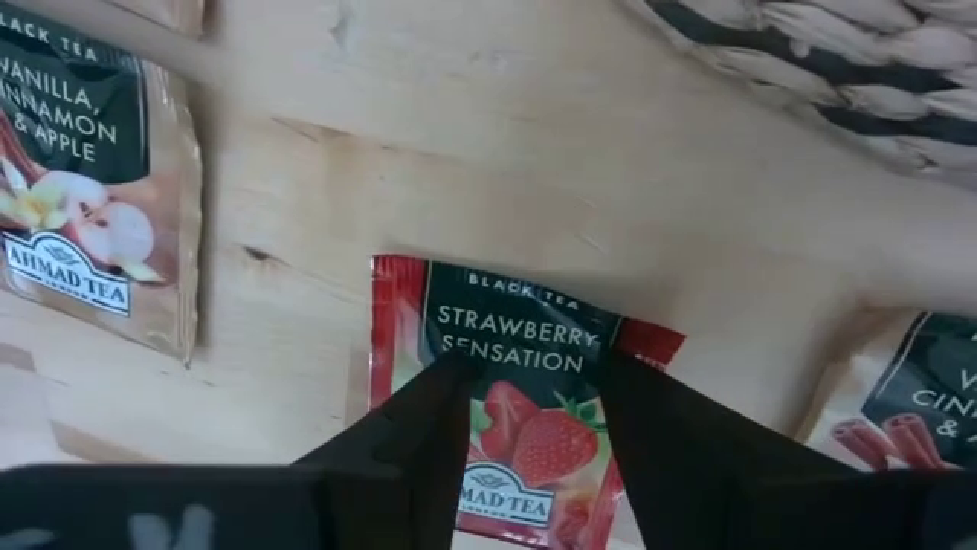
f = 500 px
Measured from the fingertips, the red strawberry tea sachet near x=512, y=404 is 0.011 meters away.
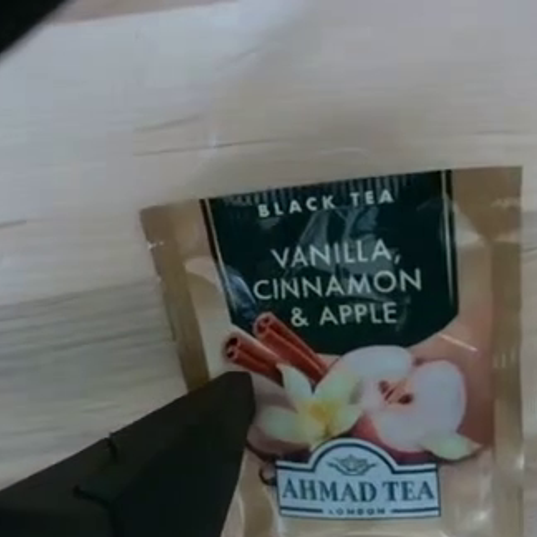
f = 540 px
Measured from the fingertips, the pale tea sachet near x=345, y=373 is 0.017 meters away.
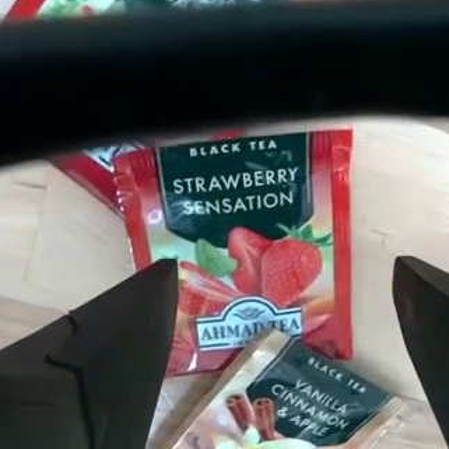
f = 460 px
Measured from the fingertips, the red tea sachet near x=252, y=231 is 0.031 meters away.
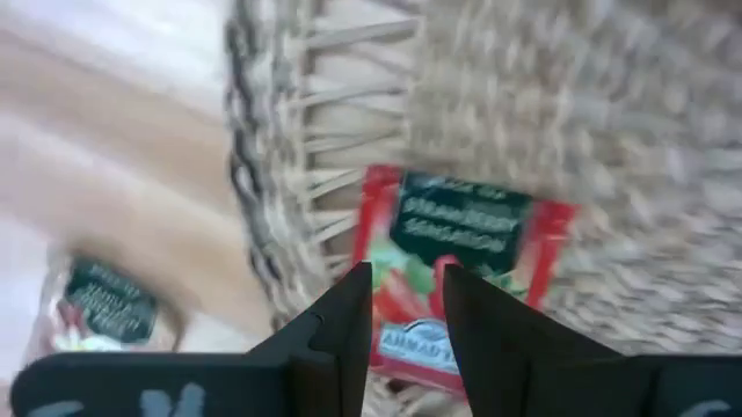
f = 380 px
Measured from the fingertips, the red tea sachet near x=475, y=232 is 0.026 meters away.
